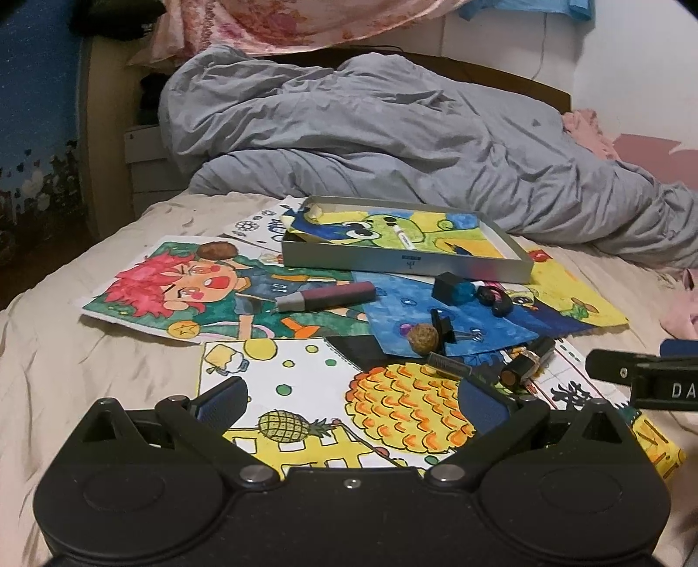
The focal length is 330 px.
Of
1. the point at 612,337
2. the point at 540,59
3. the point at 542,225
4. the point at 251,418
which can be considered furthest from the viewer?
the point at 540,59

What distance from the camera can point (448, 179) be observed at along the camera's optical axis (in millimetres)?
641

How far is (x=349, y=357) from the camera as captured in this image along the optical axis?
283 millimetres

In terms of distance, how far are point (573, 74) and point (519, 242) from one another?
113.1cm

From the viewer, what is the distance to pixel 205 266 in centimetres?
41.2

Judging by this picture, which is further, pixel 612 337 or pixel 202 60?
pixel 202 60

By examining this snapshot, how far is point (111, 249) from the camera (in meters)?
0.438

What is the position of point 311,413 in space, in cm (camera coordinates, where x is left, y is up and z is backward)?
(3.0, -8.1, -22.6)

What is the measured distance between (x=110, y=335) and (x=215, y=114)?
610 millimetres

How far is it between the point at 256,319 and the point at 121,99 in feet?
3.292

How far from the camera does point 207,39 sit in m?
0.681

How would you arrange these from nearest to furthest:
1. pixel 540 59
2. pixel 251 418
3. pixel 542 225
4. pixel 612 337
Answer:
1. pixel 251 418
2. pixel 612 337
3. pixel 542 225
4. pixel 540 59

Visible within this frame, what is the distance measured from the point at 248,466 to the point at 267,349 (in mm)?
225

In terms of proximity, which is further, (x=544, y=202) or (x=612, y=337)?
(x=544, y=202)

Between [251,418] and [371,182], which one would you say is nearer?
[251,418]

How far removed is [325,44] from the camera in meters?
0.771

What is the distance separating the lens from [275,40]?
74.8 centimetres

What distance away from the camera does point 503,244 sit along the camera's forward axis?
1.718 ft

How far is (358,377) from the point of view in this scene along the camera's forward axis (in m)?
0.262

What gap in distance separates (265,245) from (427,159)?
402 mm

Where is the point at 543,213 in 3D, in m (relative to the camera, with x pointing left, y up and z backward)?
(-0.401, 0.184, -0.587)

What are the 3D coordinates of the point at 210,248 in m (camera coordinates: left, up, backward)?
(0.214, 0.080, -0.460)

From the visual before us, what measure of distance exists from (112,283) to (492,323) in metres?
0.464
